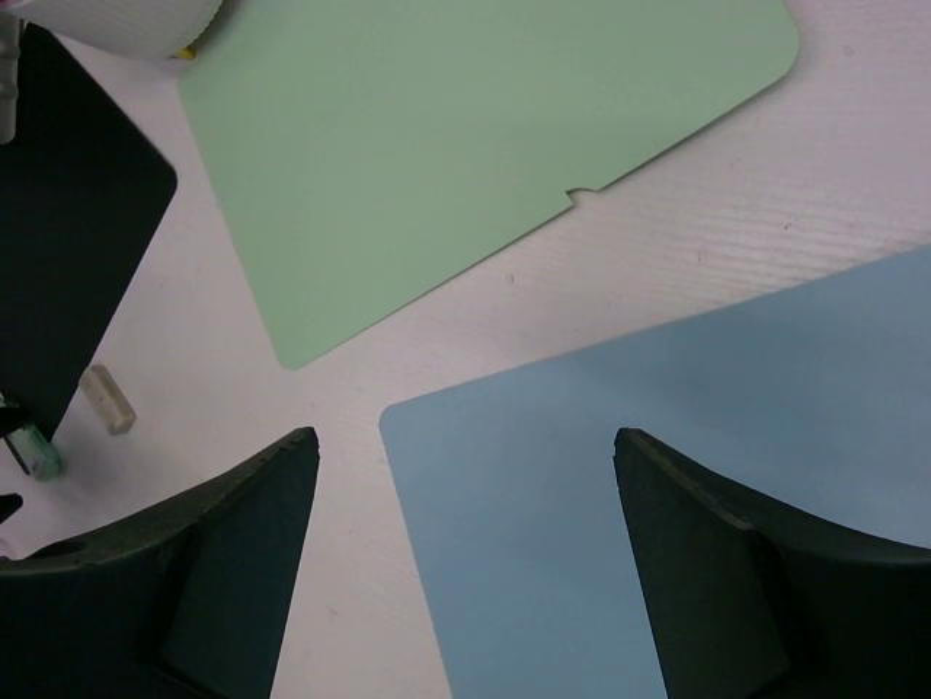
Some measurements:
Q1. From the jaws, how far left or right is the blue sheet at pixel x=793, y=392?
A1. It's 13.3 cm right.

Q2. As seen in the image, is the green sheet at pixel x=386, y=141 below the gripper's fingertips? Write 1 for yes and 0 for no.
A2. 0.

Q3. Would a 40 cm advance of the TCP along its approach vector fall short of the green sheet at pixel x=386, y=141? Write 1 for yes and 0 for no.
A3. 0

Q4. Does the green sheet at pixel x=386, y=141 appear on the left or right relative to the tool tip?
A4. Hmm, left.

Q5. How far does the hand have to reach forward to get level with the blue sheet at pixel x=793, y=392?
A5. Around 6.0 cm to go.

